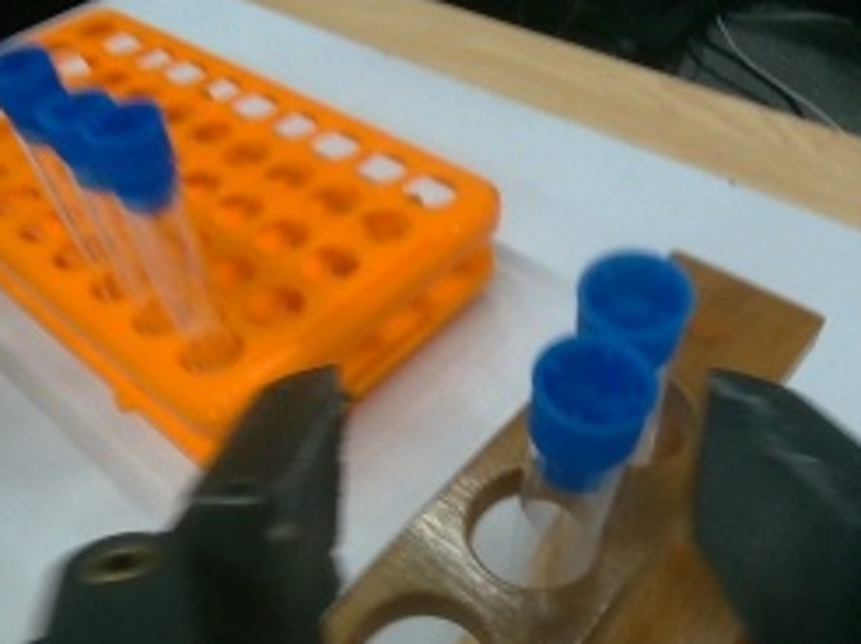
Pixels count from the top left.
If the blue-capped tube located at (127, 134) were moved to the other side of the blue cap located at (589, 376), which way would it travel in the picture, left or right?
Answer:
right
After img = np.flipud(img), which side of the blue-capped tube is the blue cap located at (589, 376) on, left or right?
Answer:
right
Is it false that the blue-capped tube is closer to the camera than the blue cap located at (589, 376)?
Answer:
yes
